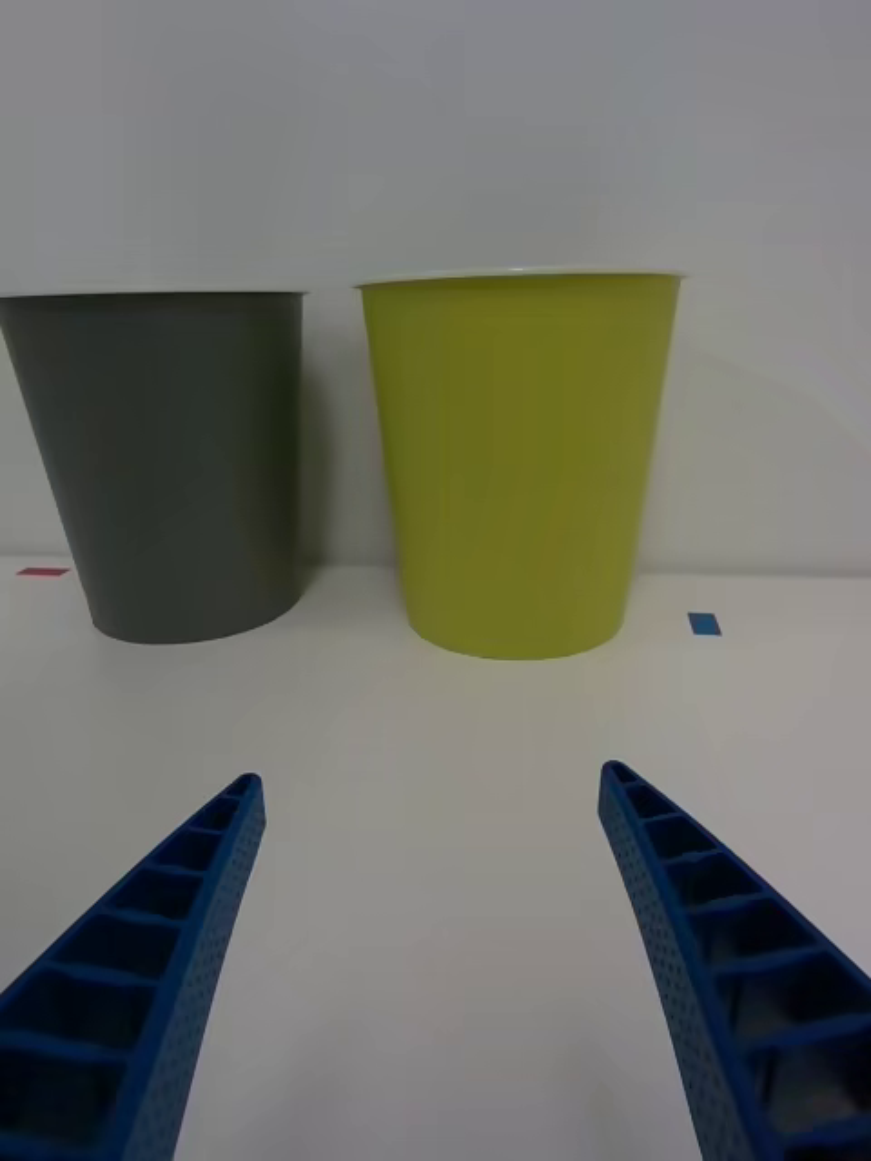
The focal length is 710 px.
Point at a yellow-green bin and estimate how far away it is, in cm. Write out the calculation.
Pixel: (518, 448)
Edge pixels: (520, 273), (520, 657)
Size in pixels = 657 - 273 = 384 px
Physical size ~ 23.0 cm
Depth = focal length * physical size / size in pixels = 710 * 23.0 / 384 = 42.5 cm
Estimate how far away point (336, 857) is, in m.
0.298
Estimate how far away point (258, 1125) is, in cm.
19.9
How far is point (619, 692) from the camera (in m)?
0.422
